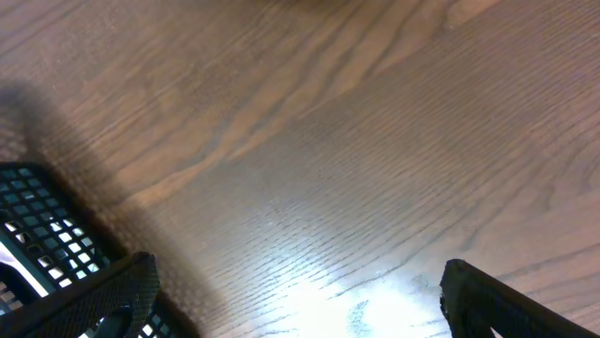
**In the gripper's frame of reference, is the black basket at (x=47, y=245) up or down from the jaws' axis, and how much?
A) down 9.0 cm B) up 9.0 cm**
A

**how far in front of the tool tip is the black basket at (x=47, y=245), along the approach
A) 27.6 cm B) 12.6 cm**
B

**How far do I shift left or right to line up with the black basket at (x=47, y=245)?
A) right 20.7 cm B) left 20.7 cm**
B

